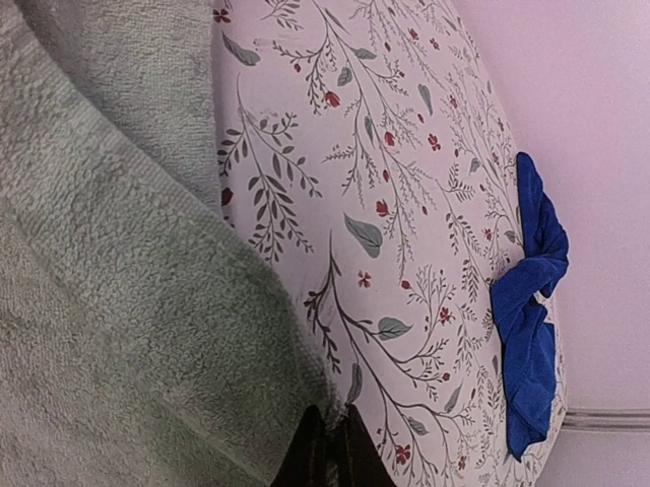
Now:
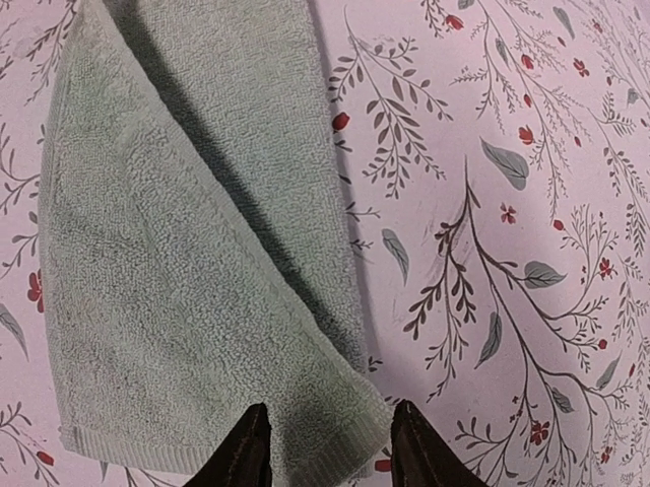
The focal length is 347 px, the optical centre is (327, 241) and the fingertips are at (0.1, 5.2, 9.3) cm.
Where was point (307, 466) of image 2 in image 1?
out of view
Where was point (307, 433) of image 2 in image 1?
out of view
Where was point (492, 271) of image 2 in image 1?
[351, 329]
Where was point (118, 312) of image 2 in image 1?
[18, 398]
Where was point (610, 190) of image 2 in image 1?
[450, 250]
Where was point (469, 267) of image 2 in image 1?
[333, 328]
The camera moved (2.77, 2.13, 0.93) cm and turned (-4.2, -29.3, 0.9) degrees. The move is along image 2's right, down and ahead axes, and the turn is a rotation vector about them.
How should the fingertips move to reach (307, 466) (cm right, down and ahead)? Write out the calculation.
Same point in image 1: out of view, so can't triangulate
Depth by eye ≈ 11.7 cm
Right of the camera ≈ -0.8 cm
Down from the camera ≈ 8.9 cm
From the fingertips = (right, down, depth) - fingertips = (-0.8, 8.9, 11.7) - (0.1, 5.2, 9.3) = (-0.9, 3.7, 2.4) cm
Between the fingers? no
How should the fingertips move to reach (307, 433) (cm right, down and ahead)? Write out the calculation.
Same point in image 1: out of view, so can't triangulate
Depth by eye ≈ 11.9 cm
Right of the camera ≈ -0.8 cm
Down from the camera ≈ 7.4 cm
From the fingertips = (right, down, depth) - fingertips = (-0.8, 7.4, 11.9) - (0.1, 5.2, 9.3) = (-0.9, 2.2, 2.6) cm
Between the fingers? no
